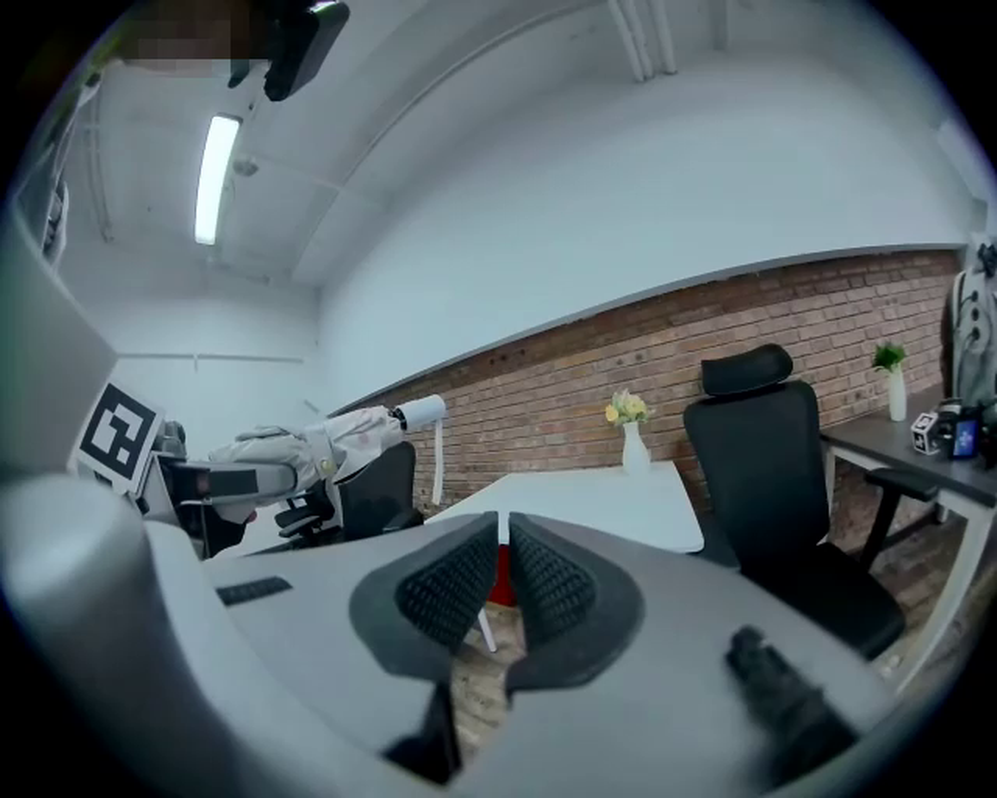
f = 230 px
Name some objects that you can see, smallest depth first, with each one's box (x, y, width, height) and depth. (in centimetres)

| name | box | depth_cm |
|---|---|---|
| white vase | [622, 422, 29, 53] | 79.7 |
| yellow flower bouquet | [604, 390, 46, 35] | 80.9 |
| black office chair | [268, 441, 156, 111] | 113.6 |

